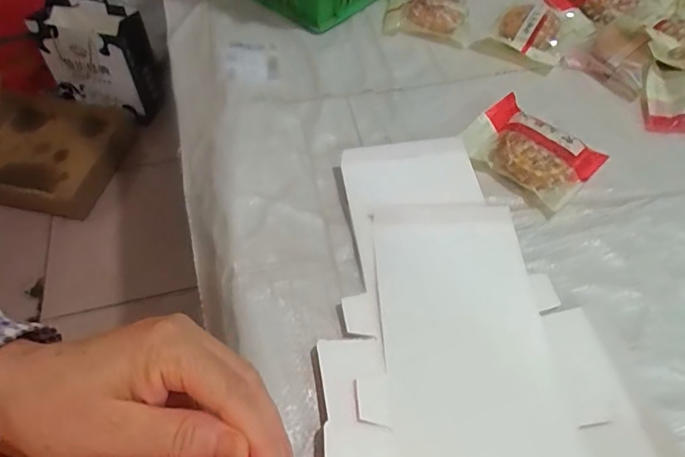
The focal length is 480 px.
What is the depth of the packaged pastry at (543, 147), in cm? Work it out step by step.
Endpoints: (476, 118), (580, 188)
True size ~ 12.5 cm
Size in the image = sqrt((580 - 476)**2 + (188 - 118)**2) = 125 px
Depth = focal length * true size / size in the image = 480 * 12.5 / 125 = 48.0 cm
